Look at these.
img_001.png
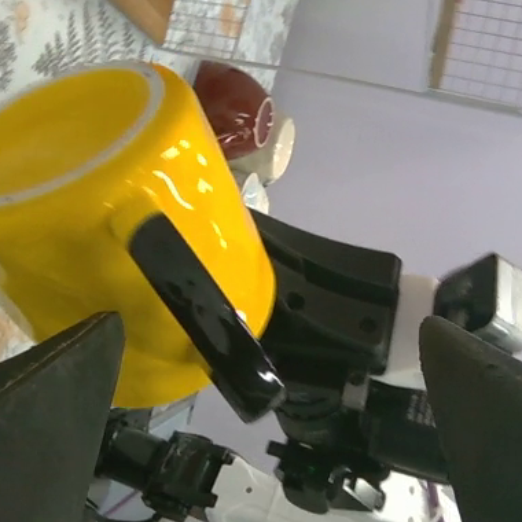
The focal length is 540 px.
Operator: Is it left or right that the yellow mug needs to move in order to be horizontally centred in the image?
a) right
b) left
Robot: a)
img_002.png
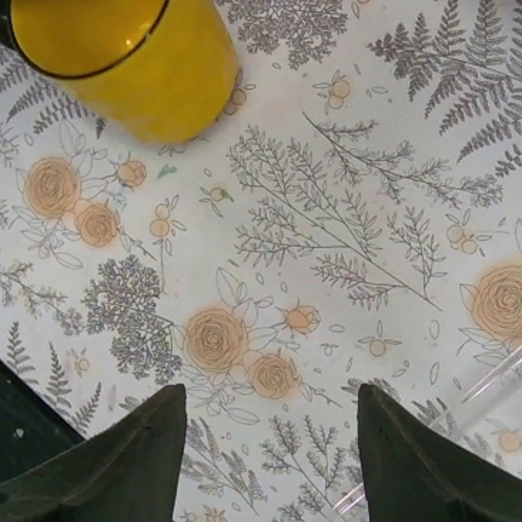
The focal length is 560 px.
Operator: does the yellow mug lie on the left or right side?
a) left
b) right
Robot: a)
